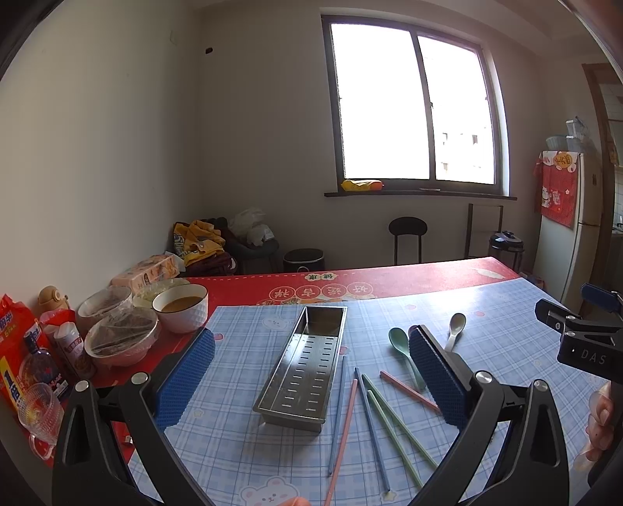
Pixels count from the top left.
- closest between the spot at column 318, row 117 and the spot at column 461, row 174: The spot at column 318, row 117.
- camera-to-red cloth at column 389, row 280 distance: 69.1 centimetres.
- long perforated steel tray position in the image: column 307, row 362
